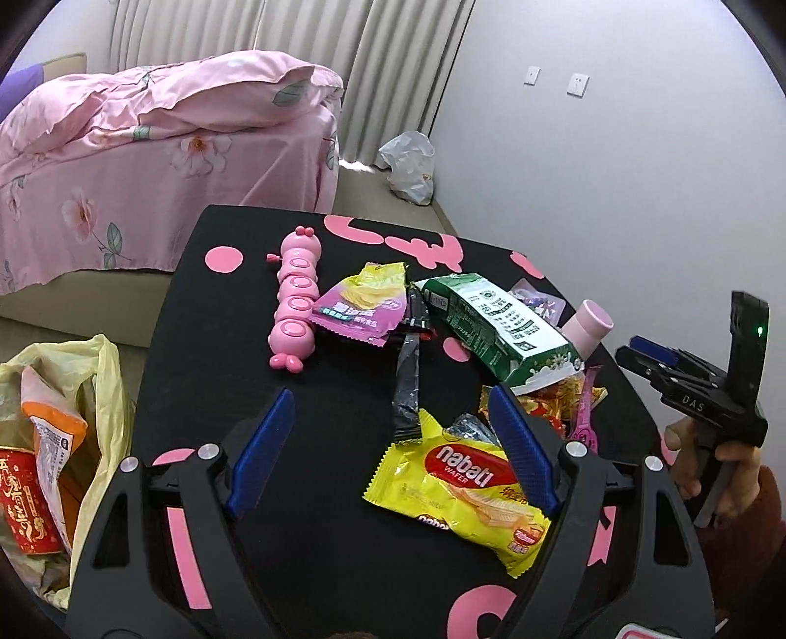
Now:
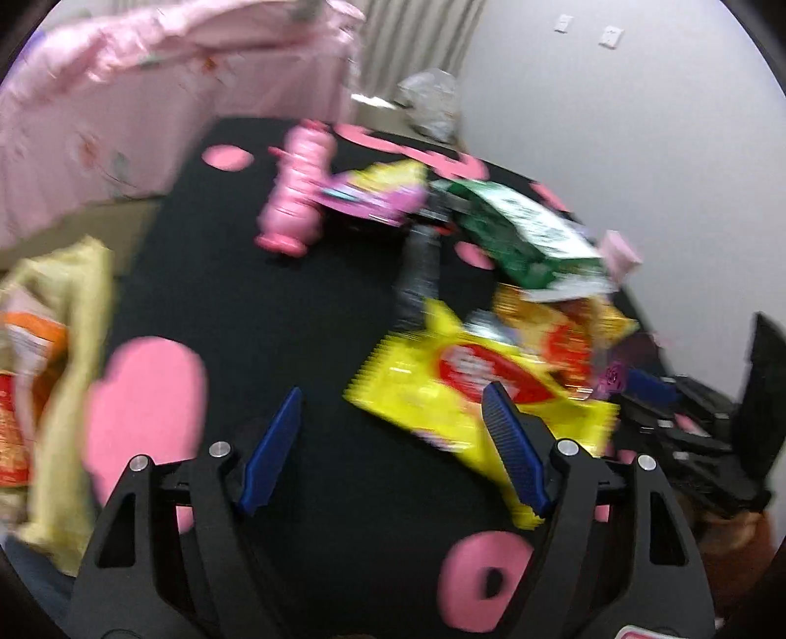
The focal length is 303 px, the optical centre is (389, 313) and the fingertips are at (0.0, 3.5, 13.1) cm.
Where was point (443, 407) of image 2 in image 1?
[439, 496]
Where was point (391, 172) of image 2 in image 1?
[377, 277]
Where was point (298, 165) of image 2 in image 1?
[294, 278]
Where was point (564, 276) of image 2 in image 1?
[539, 370]
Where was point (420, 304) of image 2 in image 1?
[415, 416]
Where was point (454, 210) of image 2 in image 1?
[436, 307]
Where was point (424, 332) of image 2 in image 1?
[420, 439]
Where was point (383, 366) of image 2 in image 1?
[386, 470]
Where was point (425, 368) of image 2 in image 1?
[421, 465]
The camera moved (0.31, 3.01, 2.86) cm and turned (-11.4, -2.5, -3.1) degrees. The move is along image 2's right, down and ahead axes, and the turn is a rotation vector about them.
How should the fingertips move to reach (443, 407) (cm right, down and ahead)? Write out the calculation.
Same point in image 1: (439, 496)
Lens distortion: too large to triangulate
Estimated depth ≈ 13.4 cm
Right of the camera ≈ 2.5 cm
Down from the camera ≈ 4.4 cm
Offset = (right, down, depth) − fingertips = (2.5, 4.4, 13.4) − (0.0, 3.5, 13.1) = (2.5, 0.9, 0.3) cm
Between the fingers? maybe
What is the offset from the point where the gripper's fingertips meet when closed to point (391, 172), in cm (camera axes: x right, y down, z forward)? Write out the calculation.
Same point in image 1: (377, 277)
Lens distortion: too large to triangulate
Estimated depth ≈ 22.1 cm
Right of the camera ≈ 0.2 cm
Down from the camera ≈ -11.2 cm
Offset = (right, down, depth) − fingertips = (0.2, -11.2, 22.1) − (0.0, 3.5, 13.1) = (0.2, -14.7, 9.0) cm
Between the fingers? no
